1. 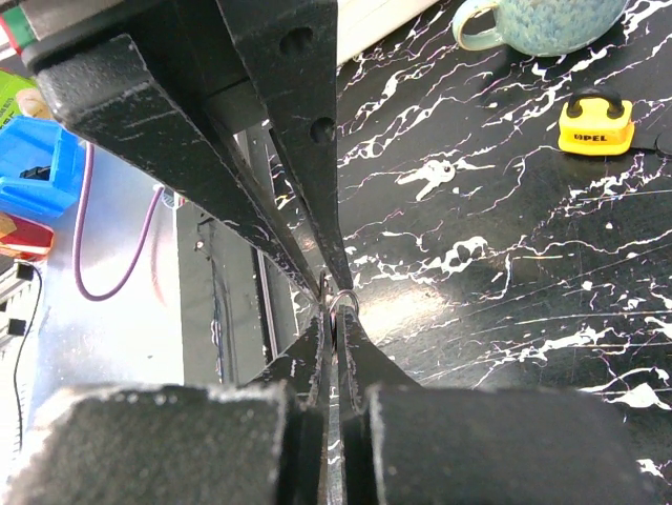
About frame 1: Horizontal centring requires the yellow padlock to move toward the left.
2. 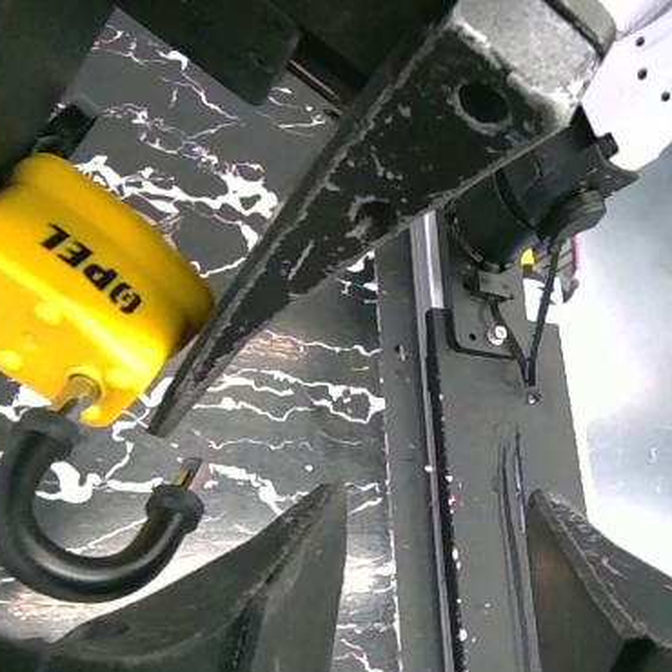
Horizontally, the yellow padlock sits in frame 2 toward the left.
